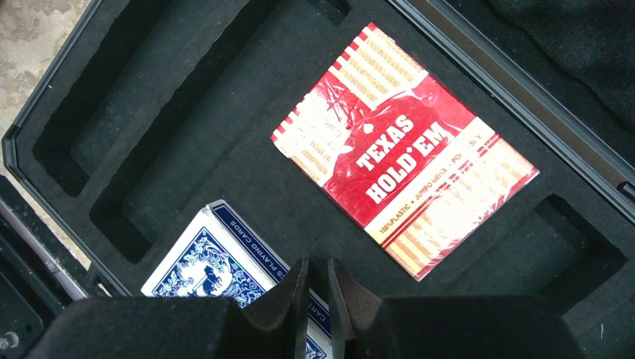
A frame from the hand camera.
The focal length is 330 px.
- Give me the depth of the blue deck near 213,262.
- About 0.153 m
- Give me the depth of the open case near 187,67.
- About 0.159 m
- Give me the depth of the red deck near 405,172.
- About 0.135 m
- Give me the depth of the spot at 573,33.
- About 0.123 m
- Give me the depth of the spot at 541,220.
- About 0.153 m
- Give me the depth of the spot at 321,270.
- About 0.154 m
